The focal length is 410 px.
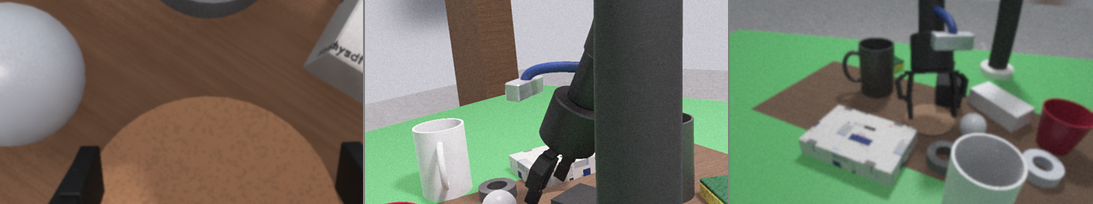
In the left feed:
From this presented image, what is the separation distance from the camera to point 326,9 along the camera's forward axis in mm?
166

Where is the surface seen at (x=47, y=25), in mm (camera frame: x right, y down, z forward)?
(-41, -24, 128)

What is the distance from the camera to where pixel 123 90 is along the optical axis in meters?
0.163

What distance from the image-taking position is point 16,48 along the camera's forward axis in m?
0.118

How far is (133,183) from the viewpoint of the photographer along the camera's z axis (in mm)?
155

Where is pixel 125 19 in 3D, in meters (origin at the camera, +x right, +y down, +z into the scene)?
(-0.022, -0.033, 0.165)

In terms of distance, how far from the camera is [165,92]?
0.533 ft

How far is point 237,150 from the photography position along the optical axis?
157 millimetres

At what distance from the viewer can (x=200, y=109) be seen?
15.8 cm

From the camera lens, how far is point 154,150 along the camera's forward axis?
0.156m

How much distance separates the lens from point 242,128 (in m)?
0.157

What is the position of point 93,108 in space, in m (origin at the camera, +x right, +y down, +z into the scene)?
(-0.034, 0.003, 0.162)
